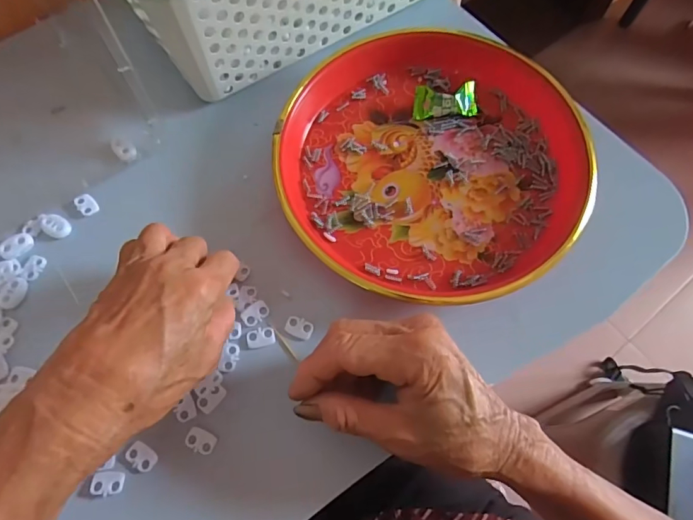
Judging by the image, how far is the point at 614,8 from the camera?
1.46 meters

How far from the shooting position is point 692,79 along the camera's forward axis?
1.40 m

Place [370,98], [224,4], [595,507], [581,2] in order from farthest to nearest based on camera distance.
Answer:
[581,2] > [370,98] > [224,4] > [595,507]

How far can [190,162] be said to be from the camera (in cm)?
34.5

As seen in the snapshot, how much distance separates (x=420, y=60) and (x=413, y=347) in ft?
0.84

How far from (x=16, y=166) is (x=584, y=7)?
5.545ft

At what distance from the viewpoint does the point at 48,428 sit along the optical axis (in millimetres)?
188

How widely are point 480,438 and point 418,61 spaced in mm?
293

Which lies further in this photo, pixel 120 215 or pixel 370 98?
pixel 370 98

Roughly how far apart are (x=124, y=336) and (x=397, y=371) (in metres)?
0.13

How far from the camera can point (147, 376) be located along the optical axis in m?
0.20

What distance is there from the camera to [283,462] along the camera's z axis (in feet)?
0.91

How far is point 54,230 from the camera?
0.32 meters

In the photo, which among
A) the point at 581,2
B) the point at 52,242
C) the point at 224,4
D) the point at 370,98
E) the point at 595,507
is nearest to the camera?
the point at 595,507

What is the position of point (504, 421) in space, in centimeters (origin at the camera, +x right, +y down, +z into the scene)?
(8.3, 8.4, 23.7)

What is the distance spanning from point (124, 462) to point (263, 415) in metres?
0.09

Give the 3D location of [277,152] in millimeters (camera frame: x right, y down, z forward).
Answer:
(-49, -76, 321)

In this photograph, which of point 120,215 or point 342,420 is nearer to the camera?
point 342,420

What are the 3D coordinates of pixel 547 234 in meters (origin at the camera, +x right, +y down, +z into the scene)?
(0.140, -0.018, 0.316)

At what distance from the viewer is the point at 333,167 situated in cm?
34.3

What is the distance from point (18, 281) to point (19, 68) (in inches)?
7.62

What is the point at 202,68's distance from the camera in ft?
1.07
